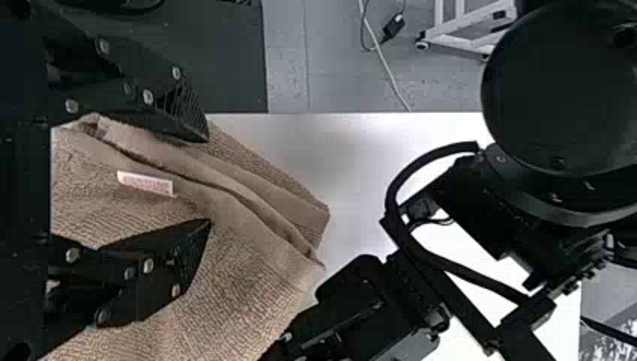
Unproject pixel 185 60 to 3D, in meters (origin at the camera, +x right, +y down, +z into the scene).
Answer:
(-0.277, -0.237, 0.650)

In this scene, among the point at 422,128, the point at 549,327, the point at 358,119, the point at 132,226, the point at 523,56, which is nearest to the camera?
the point at 523,56

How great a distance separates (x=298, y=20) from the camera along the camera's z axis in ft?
3.641

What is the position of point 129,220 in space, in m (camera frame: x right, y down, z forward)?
(-0.116, 0.025, 0.194)

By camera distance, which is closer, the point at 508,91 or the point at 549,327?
the point at 508,91

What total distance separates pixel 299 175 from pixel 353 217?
68mm

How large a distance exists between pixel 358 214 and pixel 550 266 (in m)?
0.159

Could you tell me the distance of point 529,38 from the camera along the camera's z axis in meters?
0.139

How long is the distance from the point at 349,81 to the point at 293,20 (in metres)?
0.291

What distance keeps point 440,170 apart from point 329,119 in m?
0.146

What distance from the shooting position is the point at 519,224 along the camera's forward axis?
18.7cm

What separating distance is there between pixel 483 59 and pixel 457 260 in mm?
1512

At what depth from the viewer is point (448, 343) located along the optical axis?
1.241ft

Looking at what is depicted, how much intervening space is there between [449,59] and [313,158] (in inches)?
56.12

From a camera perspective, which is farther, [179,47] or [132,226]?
[179,47]

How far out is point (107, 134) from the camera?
0.193 metres

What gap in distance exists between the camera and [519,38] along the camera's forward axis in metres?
0.142

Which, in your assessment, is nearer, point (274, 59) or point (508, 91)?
point (508, 91)

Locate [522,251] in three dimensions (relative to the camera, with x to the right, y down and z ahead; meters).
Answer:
(0.113, 0.041, 0.184)

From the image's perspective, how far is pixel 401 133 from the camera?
32.4cm

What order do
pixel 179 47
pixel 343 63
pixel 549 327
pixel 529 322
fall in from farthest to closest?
pixel 343 63 → pixel 179 47 → pixel 549 327 → pixel 529 322

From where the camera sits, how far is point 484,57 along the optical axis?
1572 millimetres

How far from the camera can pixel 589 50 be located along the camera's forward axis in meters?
0.127
